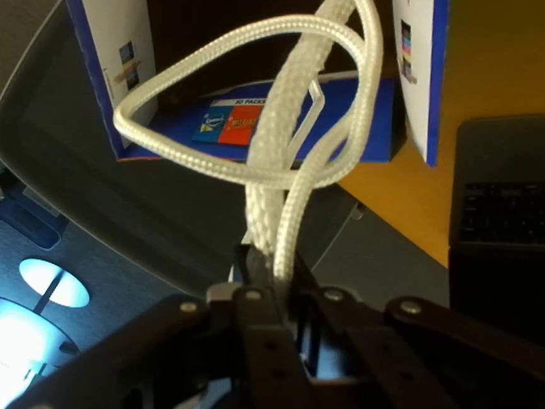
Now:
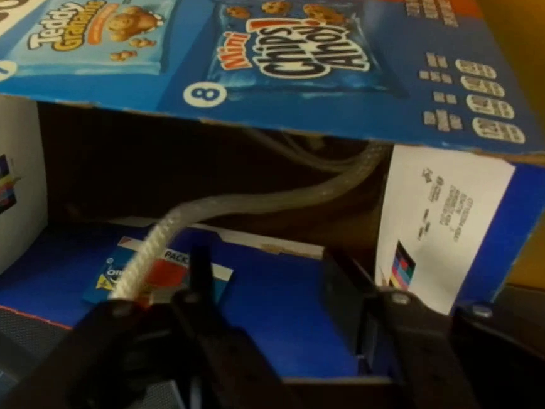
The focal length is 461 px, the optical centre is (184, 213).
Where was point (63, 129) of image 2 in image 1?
[161, 30]
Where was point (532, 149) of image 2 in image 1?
out of view
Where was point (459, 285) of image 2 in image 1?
[431, 18]
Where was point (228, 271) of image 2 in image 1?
hidden
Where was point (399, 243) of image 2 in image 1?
[401, 20]
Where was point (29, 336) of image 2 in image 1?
[148, 232]
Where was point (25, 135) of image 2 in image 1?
[140, 29]
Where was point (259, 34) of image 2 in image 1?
out of view
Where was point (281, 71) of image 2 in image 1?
out of view
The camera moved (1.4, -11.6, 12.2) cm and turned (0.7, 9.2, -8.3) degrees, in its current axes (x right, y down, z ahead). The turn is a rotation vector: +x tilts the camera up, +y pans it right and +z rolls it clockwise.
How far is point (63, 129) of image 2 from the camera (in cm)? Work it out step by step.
In image 1: (161, 30)
Lens distortion: small
With the camera's turn undone = (161, 30) rotated by (-0.7, -9.2, 8.3) degrees = (113, 27)
Parallax in y = 27 - 129 = -102 px
Pixels from centre = 27 - 213 = -186 px
Depth = (focal length × move down - pixels from centre × move ahead) / parallax = (461 × (-11.6) - (-186) × 12.2) / (-102) = (-5347.6 - (-2269.2)) / (-102) = -3078.4 / (-102) = 30.2 cm
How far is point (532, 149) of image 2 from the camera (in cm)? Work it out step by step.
In image 1: out of view, so can't triangulate
Depth ≈ 13.0 cm
